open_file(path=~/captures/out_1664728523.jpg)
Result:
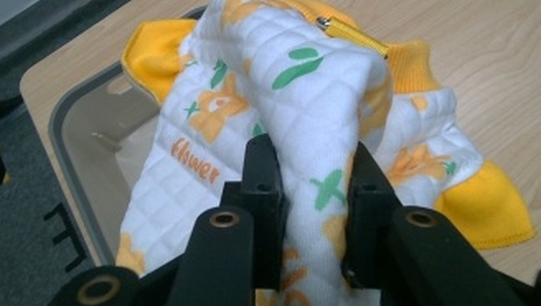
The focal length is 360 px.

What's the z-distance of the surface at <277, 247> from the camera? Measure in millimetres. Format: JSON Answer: {"result_mm": 80}
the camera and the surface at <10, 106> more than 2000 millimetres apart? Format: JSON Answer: {"result": false}
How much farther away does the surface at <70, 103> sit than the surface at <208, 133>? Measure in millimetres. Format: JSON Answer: {"result_mm": 170}
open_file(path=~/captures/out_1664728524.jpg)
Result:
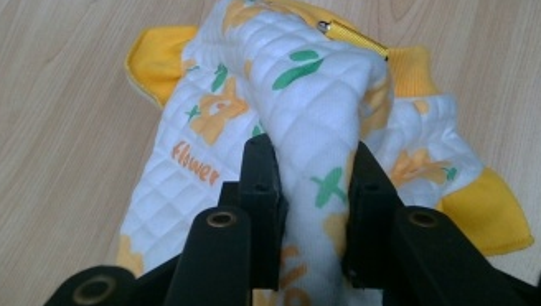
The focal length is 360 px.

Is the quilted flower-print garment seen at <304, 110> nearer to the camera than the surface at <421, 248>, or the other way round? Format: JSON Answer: {"result": "surface at <421, 248>"}
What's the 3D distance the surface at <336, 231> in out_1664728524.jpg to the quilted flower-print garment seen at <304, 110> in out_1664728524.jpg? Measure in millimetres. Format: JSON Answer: {"result_mm": 32}
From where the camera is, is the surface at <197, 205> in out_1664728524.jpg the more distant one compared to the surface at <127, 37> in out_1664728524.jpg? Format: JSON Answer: {"result": false}
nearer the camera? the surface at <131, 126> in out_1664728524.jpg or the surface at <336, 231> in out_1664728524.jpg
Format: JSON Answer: {"result": "surface at <336, 231> in out_1664728524.jpg"}
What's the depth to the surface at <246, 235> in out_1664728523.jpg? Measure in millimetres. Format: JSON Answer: {"result_mm": 68}
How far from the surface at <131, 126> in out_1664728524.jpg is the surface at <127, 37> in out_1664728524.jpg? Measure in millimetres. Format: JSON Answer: {"result_mm": 66}
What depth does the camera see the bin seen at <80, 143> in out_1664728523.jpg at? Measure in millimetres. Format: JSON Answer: {"result_mm": 328}
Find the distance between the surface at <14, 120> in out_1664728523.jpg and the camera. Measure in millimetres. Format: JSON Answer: {"result_mm": 1154}
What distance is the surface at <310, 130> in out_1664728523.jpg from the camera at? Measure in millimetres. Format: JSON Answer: {"result_mm": 90}
